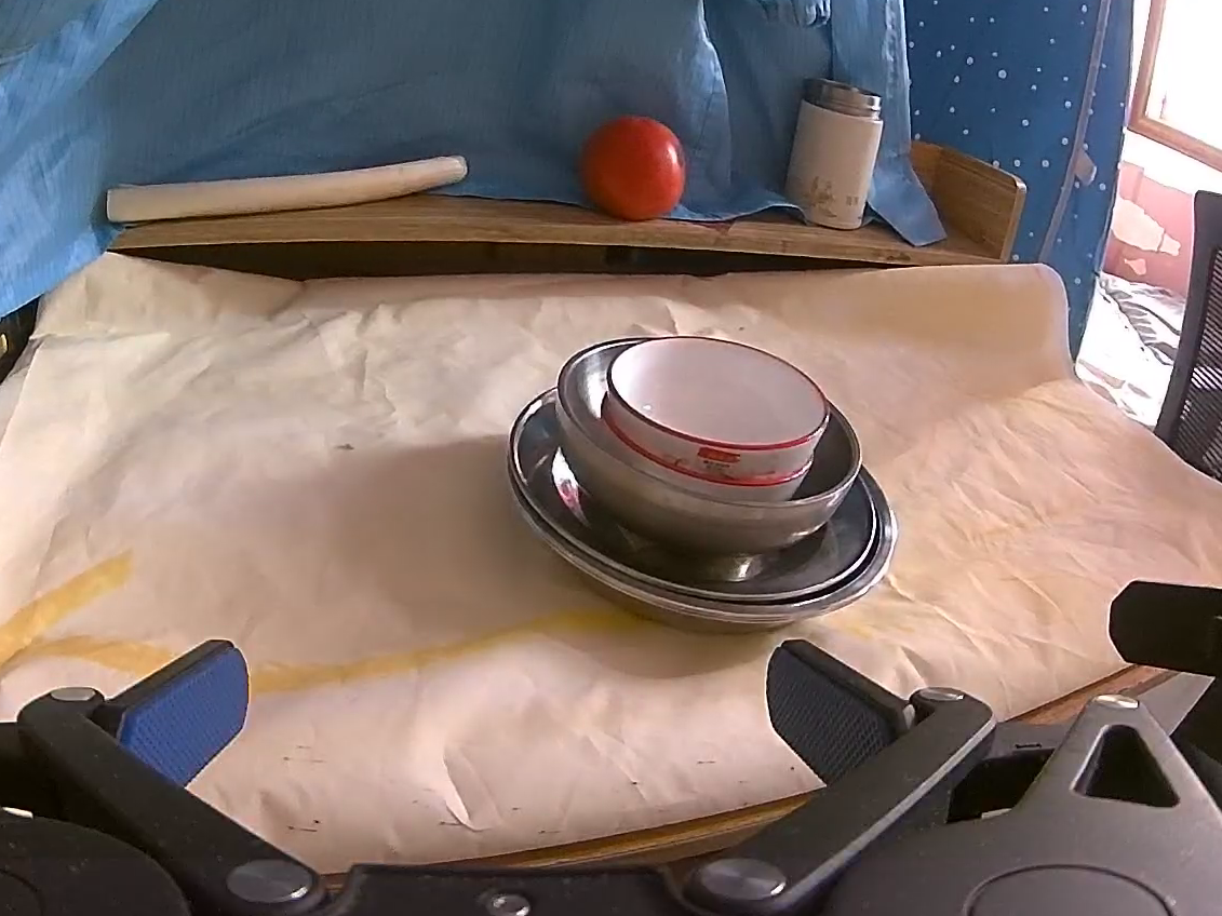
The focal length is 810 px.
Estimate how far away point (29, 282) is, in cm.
36.8
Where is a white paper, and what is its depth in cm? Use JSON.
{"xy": [272, 467], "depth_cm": 35.0}
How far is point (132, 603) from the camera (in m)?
0.257
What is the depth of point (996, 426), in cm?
46.1
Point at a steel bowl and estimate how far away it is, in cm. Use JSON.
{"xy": [687, 516], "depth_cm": 27.2}
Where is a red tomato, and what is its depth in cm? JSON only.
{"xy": [633, 160], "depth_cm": 49.1}
